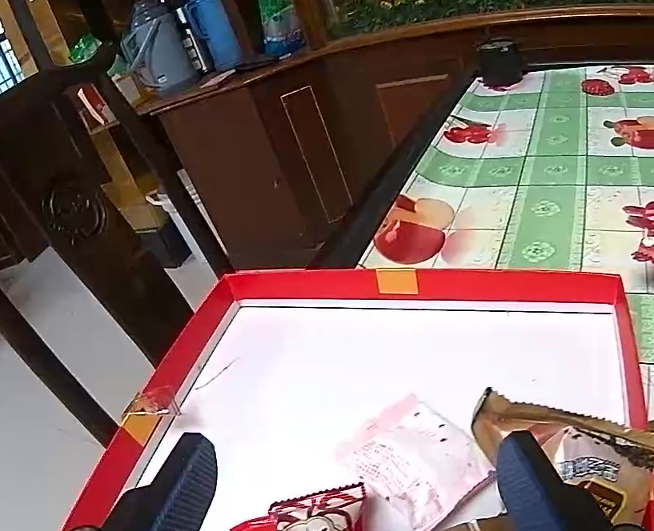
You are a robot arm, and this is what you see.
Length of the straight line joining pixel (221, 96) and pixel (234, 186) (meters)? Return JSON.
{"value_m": 0.34}
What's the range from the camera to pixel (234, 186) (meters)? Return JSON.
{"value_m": 1.70}
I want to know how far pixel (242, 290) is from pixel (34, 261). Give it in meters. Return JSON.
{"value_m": 3.58}
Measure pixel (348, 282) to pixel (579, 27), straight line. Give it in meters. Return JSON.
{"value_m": 1.18}
